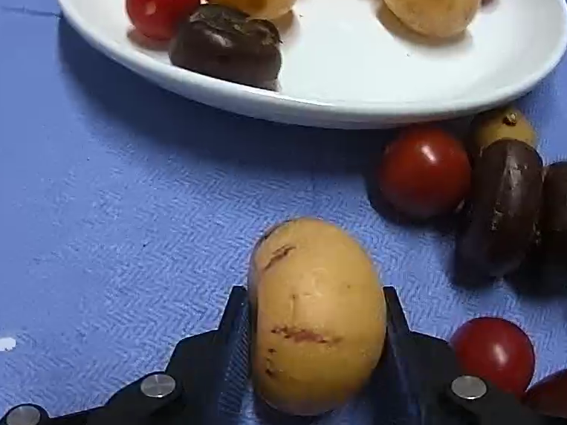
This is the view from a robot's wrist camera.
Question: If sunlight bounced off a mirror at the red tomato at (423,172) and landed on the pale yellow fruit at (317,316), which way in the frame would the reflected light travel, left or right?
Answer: Left.

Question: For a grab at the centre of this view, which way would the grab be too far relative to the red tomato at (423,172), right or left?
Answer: Left.

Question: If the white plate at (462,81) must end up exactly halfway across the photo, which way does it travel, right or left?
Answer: Left.

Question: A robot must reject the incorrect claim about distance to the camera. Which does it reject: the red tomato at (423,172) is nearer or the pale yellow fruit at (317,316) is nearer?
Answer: The red tomato is nearer.

